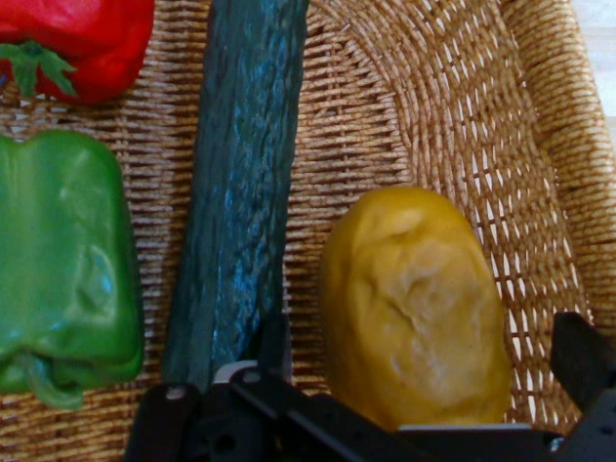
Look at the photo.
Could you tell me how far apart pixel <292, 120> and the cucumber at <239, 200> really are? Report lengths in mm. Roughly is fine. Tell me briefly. approx 36 mm
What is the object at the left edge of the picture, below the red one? a green bell pepper
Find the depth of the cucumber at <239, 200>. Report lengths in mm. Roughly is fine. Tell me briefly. About 192 mm from the camera.
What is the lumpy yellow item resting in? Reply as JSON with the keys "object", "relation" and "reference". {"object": "lumpy yellow item", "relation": "in", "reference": "woven basket"}
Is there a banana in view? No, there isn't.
